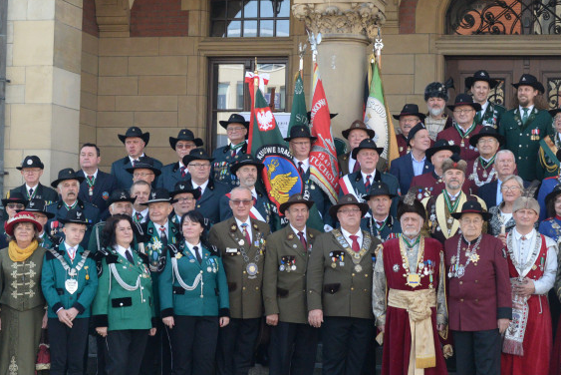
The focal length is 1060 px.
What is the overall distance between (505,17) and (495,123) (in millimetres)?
4100

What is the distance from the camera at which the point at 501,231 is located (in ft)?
28.9

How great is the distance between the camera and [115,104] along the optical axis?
15334mm

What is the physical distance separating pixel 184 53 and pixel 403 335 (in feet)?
25.2

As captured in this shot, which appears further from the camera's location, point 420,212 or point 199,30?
point 199,30

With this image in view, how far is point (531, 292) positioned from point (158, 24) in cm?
842

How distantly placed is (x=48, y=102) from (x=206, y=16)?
147 inches

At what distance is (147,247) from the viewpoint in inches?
348

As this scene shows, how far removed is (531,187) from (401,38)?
209 inches

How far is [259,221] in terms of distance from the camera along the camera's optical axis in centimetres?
920

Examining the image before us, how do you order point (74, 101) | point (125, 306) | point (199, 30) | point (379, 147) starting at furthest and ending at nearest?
point (199, 30) > point (74, 101) > point (379, 147) > point (125, 306)

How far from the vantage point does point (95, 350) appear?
10.1 metres

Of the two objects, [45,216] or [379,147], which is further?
[379,147]

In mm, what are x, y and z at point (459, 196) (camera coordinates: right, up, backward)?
(1541, -83, -9130)

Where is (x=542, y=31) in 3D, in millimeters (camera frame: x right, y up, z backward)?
(3529, 2098, -14422)

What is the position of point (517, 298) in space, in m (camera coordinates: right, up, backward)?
(1.90, -0.89, -8.51)

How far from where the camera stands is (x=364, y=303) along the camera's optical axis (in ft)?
28.9

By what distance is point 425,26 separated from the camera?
14.4 metres

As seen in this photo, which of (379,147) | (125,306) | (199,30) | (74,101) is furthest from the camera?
(199,30)

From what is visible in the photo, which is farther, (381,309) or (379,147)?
(379,147)

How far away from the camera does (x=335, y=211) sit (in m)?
8.96

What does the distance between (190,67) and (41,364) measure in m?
7.31

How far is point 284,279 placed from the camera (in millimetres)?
8953
